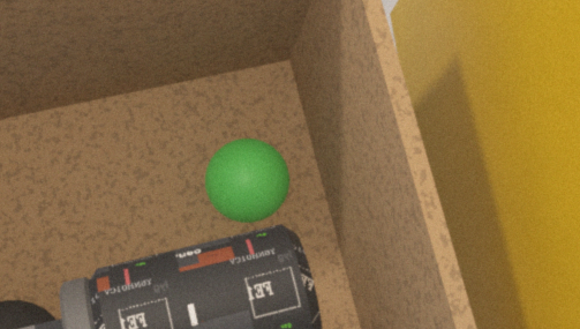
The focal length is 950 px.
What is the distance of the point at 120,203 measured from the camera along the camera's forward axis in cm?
65.2

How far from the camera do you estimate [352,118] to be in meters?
0.545

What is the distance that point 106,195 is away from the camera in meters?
0.652

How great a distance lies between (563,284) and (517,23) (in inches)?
5.21

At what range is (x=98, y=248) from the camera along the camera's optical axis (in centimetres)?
64.4

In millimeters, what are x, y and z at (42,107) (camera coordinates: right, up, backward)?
(-171, 39, -652)

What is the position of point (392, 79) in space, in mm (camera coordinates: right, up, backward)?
(50, 42, -464)

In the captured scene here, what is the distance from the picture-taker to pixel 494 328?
573mm

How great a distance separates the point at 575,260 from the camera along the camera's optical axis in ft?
1.471

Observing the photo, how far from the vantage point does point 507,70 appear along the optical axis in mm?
499

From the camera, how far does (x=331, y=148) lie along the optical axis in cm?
61.7
